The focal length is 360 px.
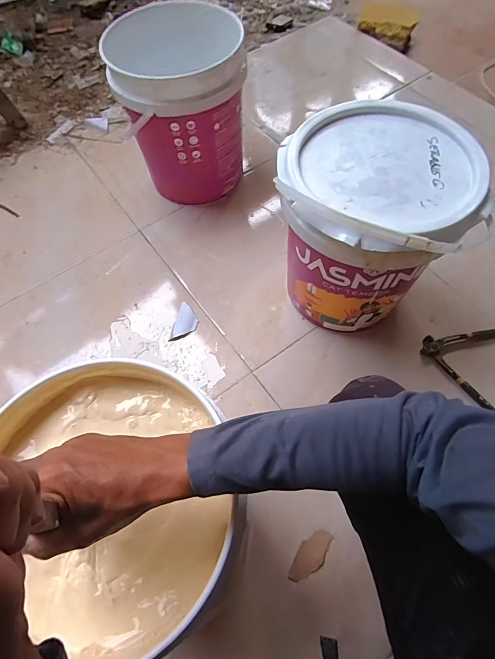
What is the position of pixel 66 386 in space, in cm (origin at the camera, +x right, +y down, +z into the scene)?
(-22.1, 7.0, 44.2)

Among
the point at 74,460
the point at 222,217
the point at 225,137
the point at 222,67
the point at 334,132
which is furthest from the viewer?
the point at 222,217

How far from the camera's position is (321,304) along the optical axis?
27.82 inches

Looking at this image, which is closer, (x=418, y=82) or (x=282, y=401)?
(x=282, y=401)

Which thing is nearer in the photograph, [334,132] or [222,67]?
[334,132]

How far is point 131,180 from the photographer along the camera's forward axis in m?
1.019

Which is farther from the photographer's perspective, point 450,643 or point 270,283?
point 270,283

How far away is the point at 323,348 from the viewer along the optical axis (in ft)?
2.589

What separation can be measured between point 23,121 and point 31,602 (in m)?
1.288

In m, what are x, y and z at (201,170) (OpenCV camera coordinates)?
(-0.108, -0.375, 0.863)

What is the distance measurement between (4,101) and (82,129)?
0.717ft

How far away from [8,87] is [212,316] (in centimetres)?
114.0

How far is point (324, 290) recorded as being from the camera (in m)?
0.661

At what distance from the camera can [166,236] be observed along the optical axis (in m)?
0.923

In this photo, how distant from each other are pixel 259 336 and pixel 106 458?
0.525 metres

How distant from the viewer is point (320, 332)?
795 millimetres

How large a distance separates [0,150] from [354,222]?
3.918ft

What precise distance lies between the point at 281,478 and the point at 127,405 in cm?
23.3

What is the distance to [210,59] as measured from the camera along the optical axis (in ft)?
2.420

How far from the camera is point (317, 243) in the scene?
55.1 cm

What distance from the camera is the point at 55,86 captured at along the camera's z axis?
4.044ft

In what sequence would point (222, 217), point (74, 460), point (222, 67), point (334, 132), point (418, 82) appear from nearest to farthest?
point (74, 460), point (334, 132), point (222, 67), point (222, 217), point (418, 82)

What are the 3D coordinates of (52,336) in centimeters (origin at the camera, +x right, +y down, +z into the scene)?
(-44.7, 1.6, 83.0)
